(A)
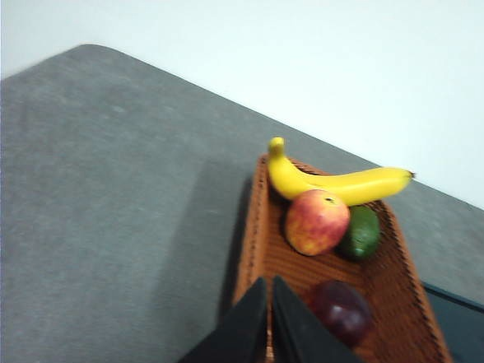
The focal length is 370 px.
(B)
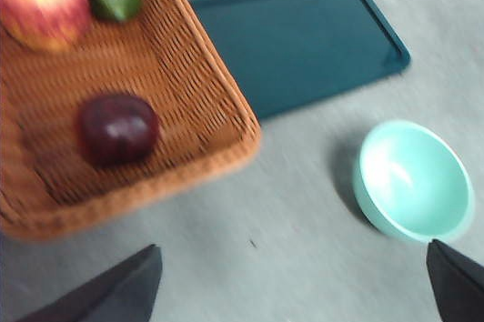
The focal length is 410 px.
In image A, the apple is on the right.
